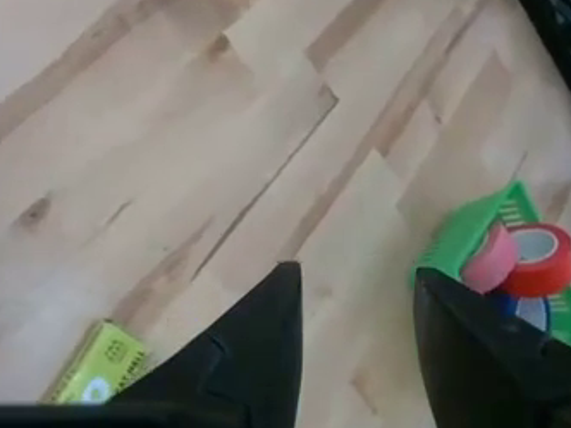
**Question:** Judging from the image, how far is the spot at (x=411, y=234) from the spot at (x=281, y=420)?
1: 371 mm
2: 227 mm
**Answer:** 1: 371 mm

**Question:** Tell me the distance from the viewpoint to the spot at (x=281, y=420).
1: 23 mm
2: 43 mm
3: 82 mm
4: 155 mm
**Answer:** 3: 82 mm

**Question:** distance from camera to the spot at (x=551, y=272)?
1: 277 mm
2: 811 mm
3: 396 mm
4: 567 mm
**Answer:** 3: 396 mm

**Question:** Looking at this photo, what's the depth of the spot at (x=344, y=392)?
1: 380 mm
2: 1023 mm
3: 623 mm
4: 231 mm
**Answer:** 1: 380 mm

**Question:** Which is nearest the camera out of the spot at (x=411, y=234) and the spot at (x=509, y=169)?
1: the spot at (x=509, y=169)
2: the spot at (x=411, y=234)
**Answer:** 2: the spot at (x=411, y=234)

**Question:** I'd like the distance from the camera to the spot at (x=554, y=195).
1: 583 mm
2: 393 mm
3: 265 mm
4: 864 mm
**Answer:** 1: 583 mm

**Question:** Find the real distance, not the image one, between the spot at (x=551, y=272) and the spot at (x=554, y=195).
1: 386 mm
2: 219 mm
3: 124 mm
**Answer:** 2: 219 mm

